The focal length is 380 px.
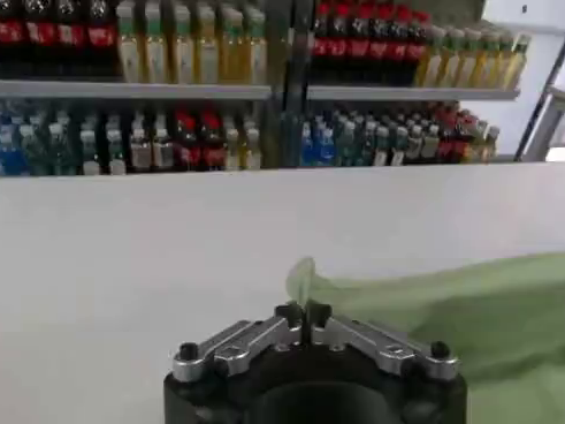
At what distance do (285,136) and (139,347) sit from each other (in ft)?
3.25

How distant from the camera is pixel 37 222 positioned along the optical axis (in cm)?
38.8

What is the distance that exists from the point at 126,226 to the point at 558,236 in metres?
0.51

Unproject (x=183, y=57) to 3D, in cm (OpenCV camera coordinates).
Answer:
(-28.3, -44.2, 108.4)

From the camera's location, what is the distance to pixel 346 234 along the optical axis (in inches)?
16.80

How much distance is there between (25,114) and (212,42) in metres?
0.62

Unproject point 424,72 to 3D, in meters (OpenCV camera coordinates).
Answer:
(0.492, -0.486, 1.326)

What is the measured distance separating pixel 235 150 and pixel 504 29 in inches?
43.62

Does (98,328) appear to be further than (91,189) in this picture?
No

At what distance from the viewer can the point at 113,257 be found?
35.7 centimetres

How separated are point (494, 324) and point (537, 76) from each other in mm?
2535

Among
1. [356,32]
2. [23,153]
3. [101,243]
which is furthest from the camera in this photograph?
[356,32]

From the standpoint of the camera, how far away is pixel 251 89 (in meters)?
1.15

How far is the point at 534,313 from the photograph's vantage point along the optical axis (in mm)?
329

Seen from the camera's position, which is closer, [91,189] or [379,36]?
[91,189]

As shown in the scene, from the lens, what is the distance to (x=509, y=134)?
8.004 feet

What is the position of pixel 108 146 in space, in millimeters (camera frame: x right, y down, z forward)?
(-531, -198, 1154)

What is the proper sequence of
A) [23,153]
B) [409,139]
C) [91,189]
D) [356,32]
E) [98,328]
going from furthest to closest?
[409,139] → [356,32] → [23,153] → [91,189] → [98,328]

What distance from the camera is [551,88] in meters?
1.31

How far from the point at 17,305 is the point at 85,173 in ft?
3.18

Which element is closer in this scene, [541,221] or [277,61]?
[541,221]

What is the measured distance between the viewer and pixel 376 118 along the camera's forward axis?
1531 mm

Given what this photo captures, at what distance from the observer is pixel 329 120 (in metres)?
1.43
